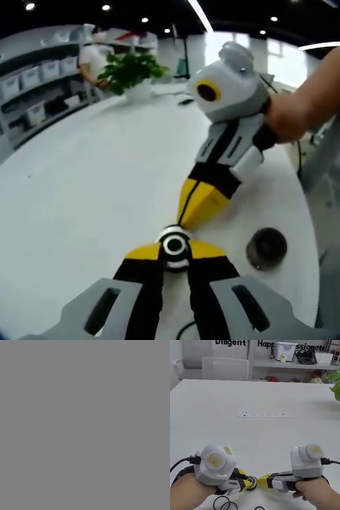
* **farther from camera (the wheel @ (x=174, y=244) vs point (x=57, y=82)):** point (x=57, y=82)
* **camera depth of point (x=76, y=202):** 19 centimeters
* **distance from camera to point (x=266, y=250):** 10 centimeters
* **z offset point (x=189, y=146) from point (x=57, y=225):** 13 centimeters
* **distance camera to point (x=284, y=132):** 14 centimeters
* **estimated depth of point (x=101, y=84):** 109 centimeters
